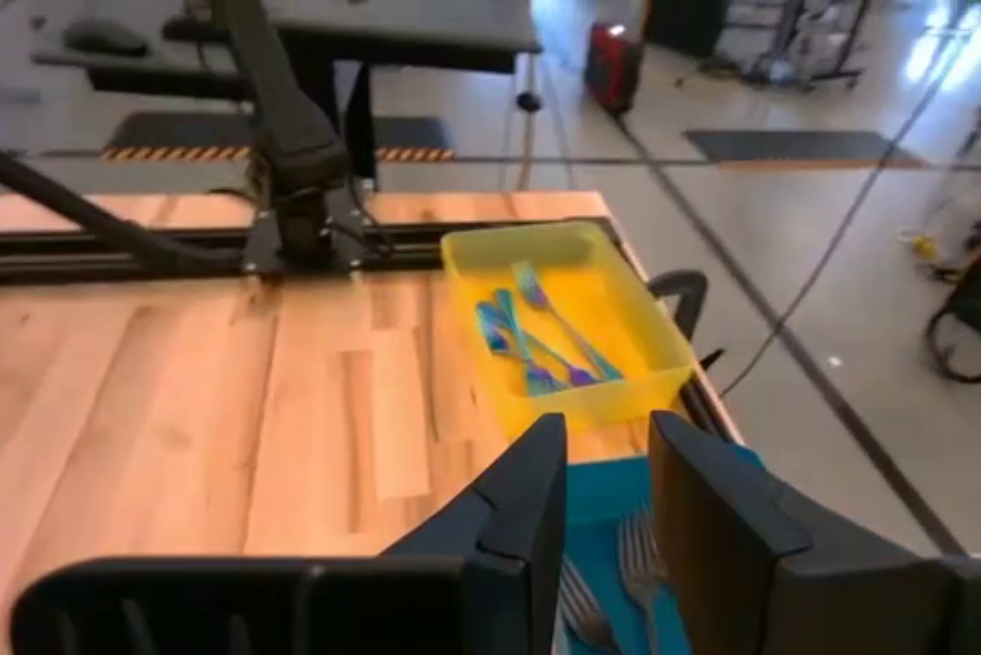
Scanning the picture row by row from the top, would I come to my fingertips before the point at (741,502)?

yes

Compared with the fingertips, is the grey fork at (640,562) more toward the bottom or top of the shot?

bottom

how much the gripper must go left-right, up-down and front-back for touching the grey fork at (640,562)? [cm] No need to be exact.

right: 5 cm, down: 26 cm and forward: 26 cm

